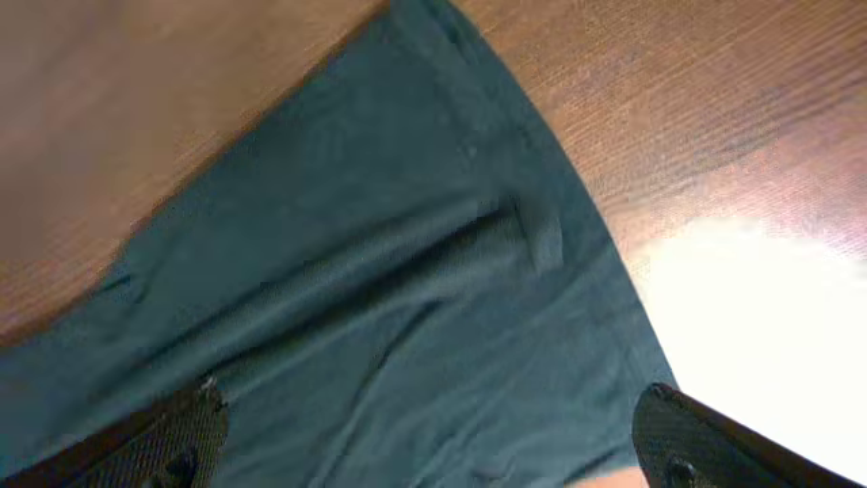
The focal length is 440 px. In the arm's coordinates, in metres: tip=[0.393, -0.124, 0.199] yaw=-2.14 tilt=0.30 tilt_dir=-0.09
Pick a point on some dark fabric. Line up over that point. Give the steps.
Dark fabric: at (377, 273)
Spot straight below the gripper: (475, 243)
Error right in the picture ≈ -0.070 m
Error up in the picture ≈ -0.024 m
Picture right, in the arm's axes = (cos(yaw), sin(yaw)) = (cos(-2.14), sin(-2.14)) = (-0.539, -0.842)
Picture up, in the arm's axes = (-sin(yaw), cos(yaw)) = (0.842, -0.539)
Move = error right * picture right + error up * picture up = -0.070 * (-0.539, -0.842) + (-0.024) * (0.842, -0.539) = (0.018, 0.072) m
Target = tip + move = (0.393, -0.124) + (0.018, 0.072) = (0.411, -0.052) m
Length of the move = sqrt(0.018^2 + 0.072^2) = 0.074 m
Lined up before moving (within 0.02 m)? 0.074 >= 0.02, so no
